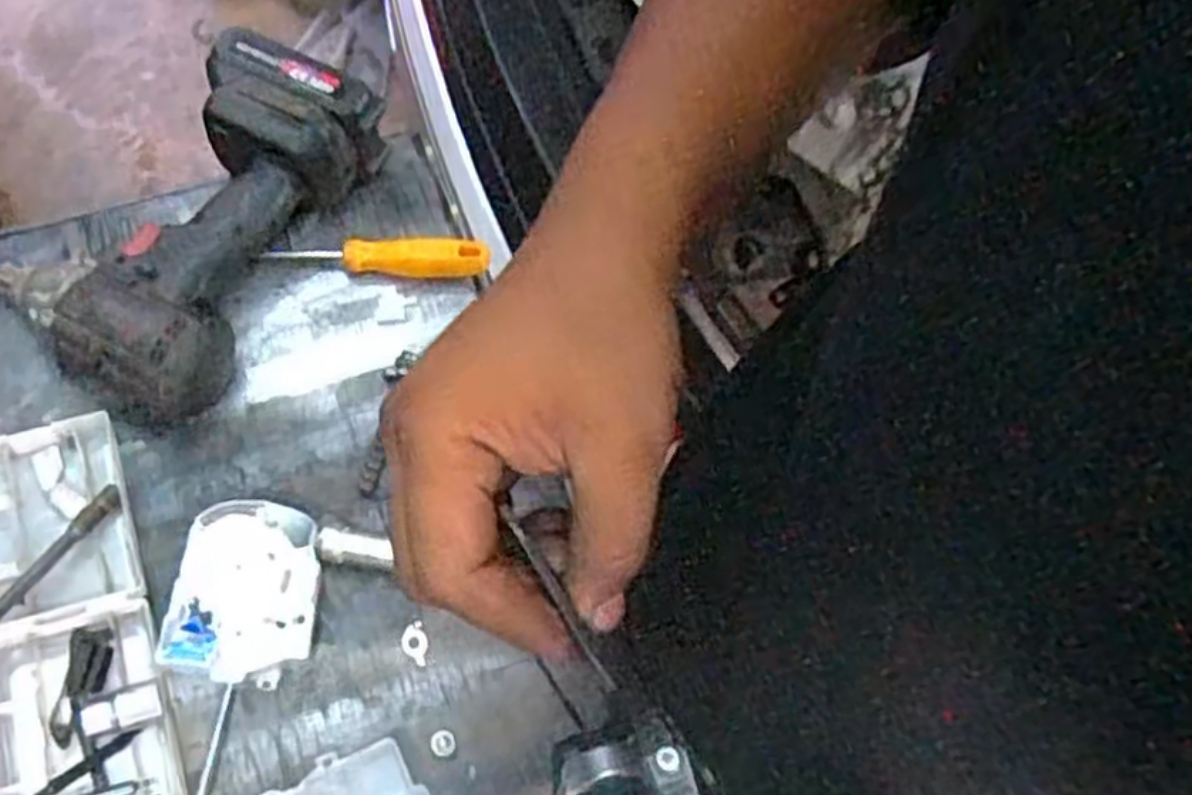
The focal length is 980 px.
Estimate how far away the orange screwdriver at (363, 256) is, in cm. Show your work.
Edges: (263, 259), (490, 259)
Real size across the line of sight ≈ 14.1 cm
Size in the image = 490 - 263 = 227 px
Depth = focal length * real size / size in the image = 980 * 14.1 / 227 = 60.9 cm
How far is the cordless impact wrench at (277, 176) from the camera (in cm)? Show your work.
Edges: (332, 66), (117, 416)
Real size across the line of sight ≈ 24.2 cm
Size in the image = sqrt((332 - 117)^2 + (416 - 66)^2) = 411 px
Depth = focal length * real size / size in the image = 980 * 24.2 / 411 = 57.7 cm
